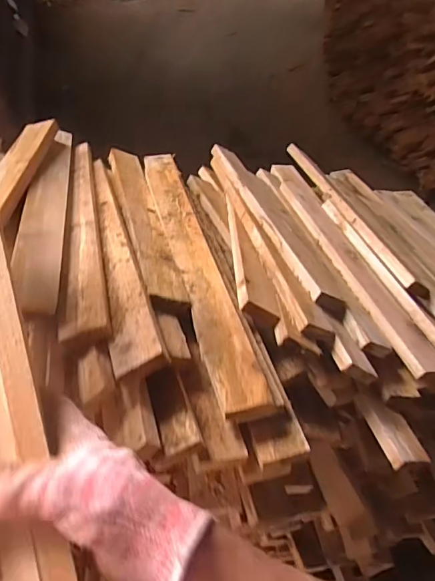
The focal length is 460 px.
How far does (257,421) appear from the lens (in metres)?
0.484

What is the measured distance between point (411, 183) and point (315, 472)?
215.9 centimetres

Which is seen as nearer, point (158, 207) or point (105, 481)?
point (105, 481)

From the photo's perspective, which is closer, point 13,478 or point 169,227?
point 13,478

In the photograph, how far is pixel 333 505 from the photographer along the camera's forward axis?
703 mm

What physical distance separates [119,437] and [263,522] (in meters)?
0.194

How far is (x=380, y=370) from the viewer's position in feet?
2.083

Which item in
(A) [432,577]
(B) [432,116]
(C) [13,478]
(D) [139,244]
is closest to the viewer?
(C) [13,478]

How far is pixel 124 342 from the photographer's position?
0.462 meters

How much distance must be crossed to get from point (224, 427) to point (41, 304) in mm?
227

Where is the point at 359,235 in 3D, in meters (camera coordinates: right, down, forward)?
(0.259, -0.100, 0.832)

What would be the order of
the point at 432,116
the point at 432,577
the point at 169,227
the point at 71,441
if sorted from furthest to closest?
the point at 432,116 > the point at 432,577 > the point at 169,227 > the point at 71,441

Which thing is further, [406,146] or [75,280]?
[406,146]

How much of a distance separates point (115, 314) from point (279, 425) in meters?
0.210

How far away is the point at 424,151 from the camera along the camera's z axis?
235.5 centimetres

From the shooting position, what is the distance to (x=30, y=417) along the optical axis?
11.72 inches

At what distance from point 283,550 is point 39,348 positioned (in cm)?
64.9

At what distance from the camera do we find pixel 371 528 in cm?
78.2

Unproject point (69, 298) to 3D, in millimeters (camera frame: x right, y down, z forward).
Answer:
(-164, 9, 507)

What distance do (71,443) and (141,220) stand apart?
0.429 metres

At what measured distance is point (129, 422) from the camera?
438mm

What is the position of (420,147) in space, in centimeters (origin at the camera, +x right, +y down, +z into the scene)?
(105.5, -74.3, 237.4)

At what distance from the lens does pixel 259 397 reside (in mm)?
461
